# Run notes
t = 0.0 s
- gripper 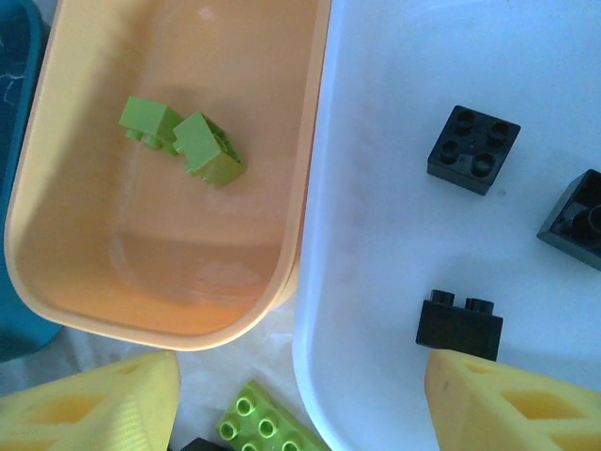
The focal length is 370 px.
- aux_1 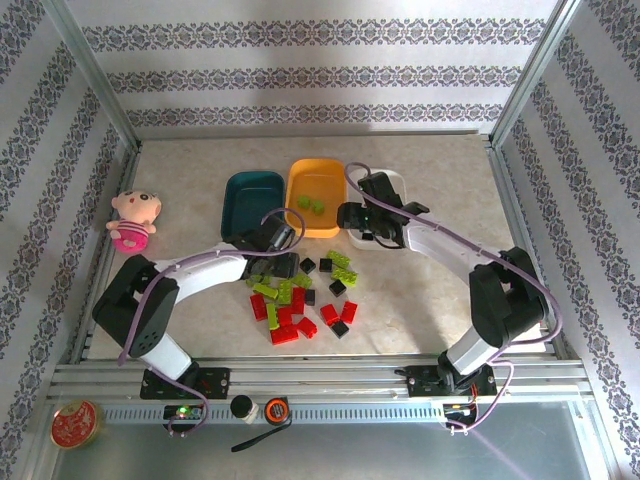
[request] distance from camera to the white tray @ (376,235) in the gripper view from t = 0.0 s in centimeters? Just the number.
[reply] 19.7
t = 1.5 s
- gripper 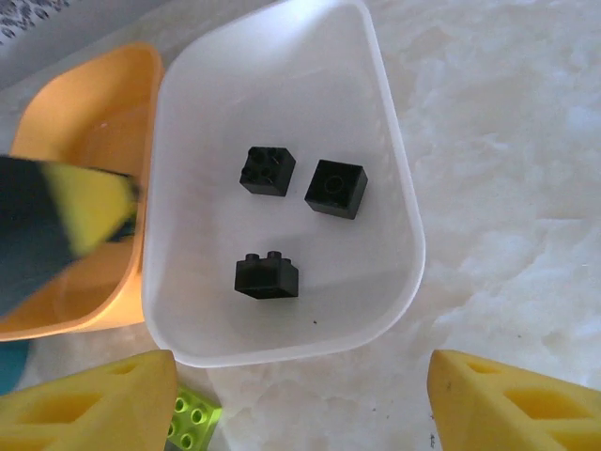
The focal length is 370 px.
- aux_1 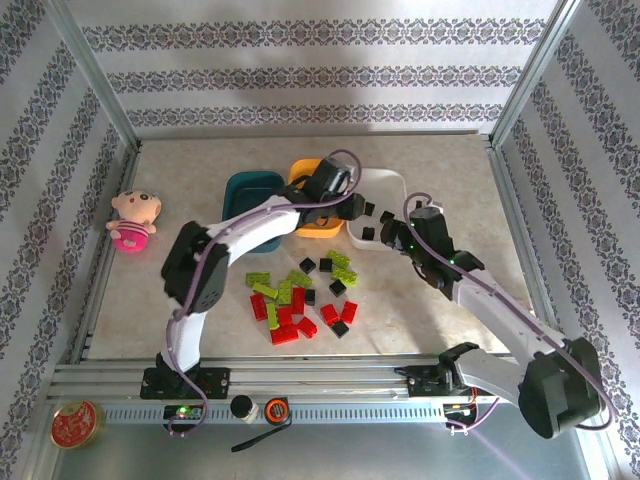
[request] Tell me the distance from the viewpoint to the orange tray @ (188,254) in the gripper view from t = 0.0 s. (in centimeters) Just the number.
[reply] 23.1
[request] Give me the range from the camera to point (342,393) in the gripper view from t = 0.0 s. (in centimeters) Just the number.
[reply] 14.9
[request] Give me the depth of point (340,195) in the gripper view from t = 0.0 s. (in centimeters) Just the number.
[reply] 17.3
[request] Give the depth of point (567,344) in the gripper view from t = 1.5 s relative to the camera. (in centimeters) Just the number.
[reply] 18.9
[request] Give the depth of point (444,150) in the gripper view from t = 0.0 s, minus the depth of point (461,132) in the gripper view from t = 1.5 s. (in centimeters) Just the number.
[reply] -7.3
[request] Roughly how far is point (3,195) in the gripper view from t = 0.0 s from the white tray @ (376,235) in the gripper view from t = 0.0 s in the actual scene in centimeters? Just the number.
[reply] 20.2
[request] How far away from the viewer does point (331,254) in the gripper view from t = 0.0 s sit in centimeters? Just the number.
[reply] 15.9
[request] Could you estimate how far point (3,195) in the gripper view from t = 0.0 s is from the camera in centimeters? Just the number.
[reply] 19.7
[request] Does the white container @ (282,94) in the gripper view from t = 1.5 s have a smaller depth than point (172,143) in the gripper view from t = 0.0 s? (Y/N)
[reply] N
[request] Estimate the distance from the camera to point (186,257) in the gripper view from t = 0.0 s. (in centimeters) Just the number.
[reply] 23.1
